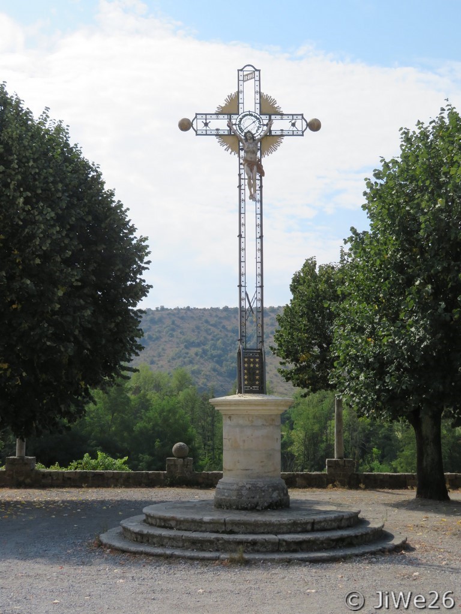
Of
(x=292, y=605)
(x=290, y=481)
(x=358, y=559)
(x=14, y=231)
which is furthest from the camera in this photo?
(x=290, y=481)

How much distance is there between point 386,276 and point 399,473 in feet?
24.5

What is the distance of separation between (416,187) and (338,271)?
22.0ft

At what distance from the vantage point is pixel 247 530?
32.6 ft

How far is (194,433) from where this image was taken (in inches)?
2373

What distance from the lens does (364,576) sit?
8.23m

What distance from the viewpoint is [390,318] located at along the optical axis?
1681 centimetres

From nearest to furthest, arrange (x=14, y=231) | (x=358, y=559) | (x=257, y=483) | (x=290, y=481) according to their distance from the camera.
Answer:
1. (x=358, y=559)
2. (x=257, y=483)
3. (x=14, y=231)
4. (x=290, y=481)

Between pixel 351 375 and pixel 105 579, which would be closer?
pixel 105 579

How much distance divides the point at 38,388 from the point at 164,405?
45.3m

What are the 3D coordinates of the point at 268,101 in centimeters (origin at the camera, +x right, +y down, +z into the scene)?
(76, -409, 1331)

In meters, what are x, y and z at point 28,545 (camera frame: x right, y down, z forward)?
(-3.22, 3.81, 10.66)

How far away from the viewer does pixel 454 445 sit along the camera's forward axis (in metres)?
53.7

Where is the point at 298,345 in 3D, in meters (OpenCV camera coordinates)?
(2.31, 1.29, 22.62)

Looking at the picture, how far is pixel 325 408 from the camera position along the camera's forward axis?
2623 inches

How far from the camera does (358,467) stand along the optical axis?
188 ft

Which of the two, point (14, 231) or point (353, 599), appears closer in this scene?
point (353, 599)

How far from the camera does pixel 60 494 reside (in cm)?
1820

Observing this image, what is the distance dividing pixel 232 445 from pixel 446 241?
287 inches

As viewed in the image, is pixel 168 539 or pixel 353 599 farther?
pixel 168 539

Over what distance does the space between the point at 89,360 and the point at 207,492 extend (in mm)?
5447

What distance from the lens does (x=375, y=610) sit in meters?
6.79

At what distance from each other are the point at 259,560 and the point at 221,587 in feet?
4.64
